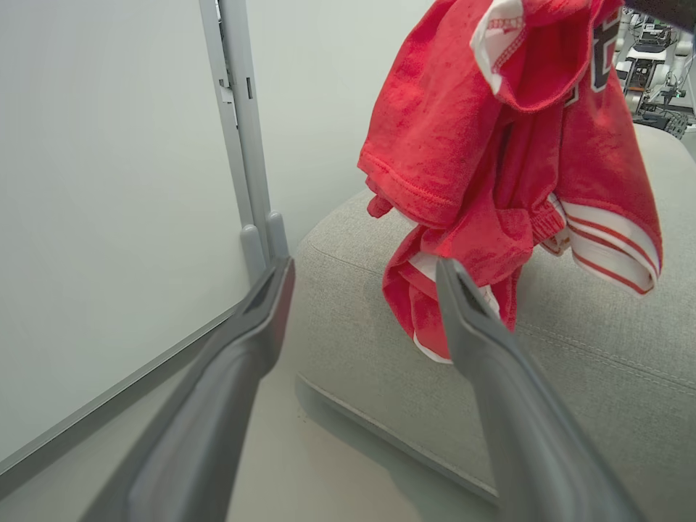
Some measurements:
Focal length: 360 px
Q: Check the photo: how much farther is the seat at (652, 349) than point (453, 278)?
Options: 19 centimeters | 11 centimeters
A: 19 centimeters
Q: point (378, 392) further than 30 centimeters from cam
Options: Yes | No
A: Yes
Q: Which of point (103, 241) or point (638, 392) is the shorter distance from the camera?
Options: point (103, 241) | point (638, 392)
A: point (638, 392)
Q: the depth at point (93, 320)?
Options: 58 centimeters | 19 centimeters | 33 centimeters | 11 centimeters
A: 58 centimeters
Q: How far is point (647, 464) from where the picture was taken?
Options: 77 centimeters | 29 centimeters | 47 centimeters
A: 29 centimeters
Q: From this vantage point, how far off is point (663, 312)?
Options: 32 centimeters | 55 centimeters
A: 32 centimeters
